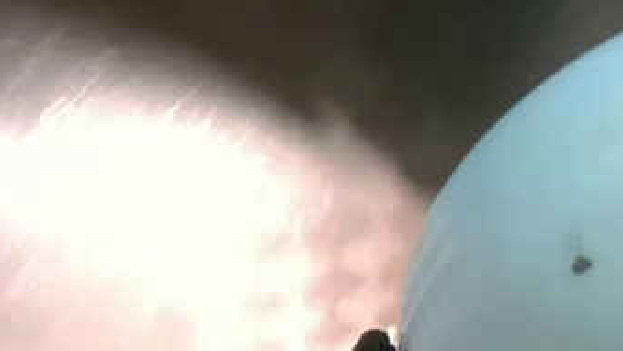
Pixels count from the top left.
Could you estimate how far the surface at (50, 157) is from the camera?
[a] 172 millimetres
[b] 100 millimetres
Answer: b
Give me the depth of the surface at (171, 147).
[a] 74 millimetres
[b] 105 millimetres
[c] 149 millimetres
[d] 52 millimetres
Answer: b
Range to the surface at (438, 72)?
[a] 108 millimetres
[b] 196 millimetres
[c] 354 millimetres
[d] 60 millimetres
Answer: a
